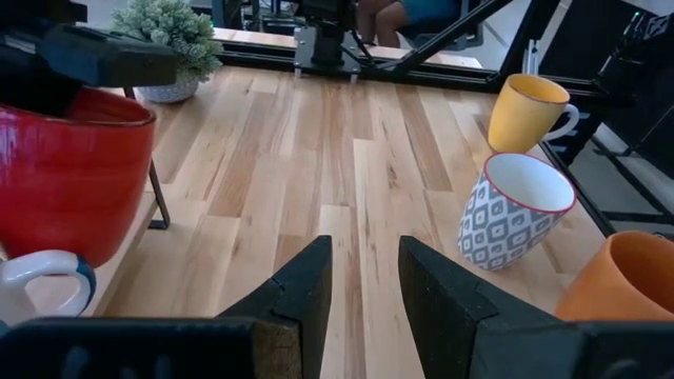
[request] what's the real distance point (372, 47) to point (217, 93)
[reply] around 394 mm
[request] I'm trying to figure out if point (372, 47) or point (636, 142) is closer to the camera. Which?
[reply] point (372, 47)
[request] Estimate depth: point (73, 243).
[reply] around 194 mm
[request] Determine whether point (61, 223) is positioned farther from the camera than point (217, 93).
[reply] nope
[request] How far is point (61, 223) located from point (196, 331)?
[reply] around 204 mm
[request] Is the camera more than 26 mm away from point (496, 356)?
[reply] yep
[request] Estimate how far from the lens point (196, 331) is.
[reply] around 35 mm
